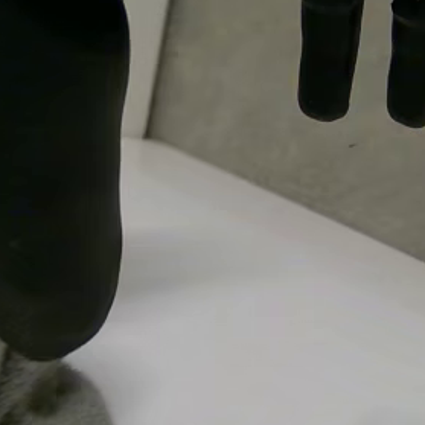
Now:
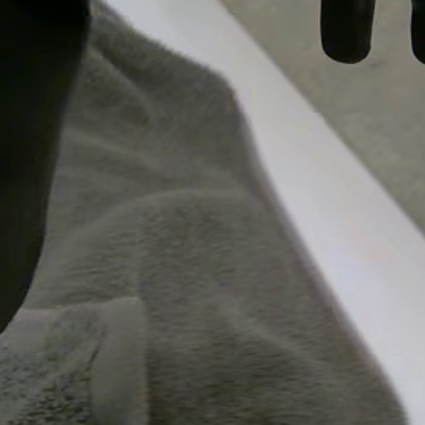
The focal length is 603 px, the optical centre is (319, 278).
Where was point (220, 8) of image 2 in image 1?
[186, 156]
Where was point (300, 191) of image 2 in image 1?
[343, 280]
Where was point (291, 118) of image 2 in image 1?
[296, 223]
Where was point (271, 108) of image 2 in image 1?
[277, 222]
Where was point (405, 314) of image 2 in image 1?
out of view
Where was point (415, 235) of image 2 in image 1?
out of view
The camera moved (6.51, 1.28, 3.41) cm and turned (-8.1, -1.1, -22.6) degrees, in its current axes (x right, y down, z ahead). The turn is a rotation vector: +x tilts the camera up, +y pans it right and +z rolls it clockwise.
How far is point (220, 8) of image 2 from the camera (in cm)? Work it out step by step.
Same point in image 1: (186, 156)
Lens distortion: small
With the camera's turn undone = (186, 156) rotated by (8.1, 1.1, 22.6) degrees = (269, 25)
Parallax in x = 269 − 220 = 49 px
Pixels from centre = 269 − 319 = -50 px
Depth = (focal length × move right − pixels from centre × move ahead) / parallax = (603 × 6.51 − (-50) × 3.41) / 49 = (3925.53 − (-170.5)) / 49 = 4096.03 / 49 = 83.6 cm
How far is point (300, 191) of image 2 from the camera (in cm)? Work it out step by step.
Same point in image 1: (343, 280)
Lens distortion: small
With the camera's turn undone = (343, 280) rotated by (8.1, 1.1, 22.6) degrees = (369, 208)
Parallax in x = 369 − 300 = 69 px
Pixels from centre = 369 − 319 = 50 px
Depth = (focal length × move right − pixels from centre × move ahead) / parallax = (603 × 6.51 − 50 × 3.41) / 69 = (3925.53 − 170.5) / 69 = 3755.03 / 69 = 54.4 cm
